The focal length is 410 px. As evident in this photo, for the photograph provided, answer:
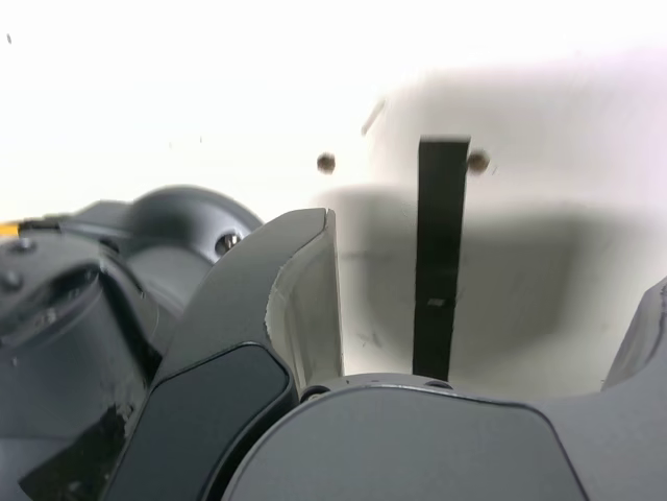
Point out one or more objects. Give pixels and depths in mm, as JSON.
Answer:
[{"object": "strip", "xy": [441, 251], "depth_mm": 190}]

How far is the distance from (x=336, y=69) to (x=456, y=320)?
0.435 feet

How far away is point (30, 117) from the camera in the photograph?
0.207 meters

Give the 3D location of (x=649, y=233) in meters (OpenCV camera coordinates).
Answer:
(0.131, -0.007, 0.165)

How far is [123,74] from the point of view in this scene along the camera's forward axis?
0.185 meters

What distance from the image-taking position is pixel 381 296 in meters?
0.210

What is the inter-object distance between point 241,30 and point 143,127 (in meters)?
0.069

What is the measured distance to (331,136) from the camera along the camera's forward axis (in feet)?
0.578

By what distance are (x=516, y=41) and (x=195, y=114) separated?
0.136 metres

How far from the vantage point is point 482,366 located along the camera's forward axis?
0.217m

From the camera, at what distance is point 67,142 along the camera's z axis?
20.9 cm

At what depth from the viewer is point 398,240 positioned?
19.3cm

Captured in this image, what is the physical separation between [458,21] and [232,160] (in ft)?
0.364

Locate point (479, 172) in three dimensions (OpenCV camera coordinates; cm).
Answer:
(6.2, -3.3, 16.9)

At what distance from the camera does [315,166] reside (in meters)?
0.185

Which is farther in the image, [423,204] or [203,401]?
[423,204]
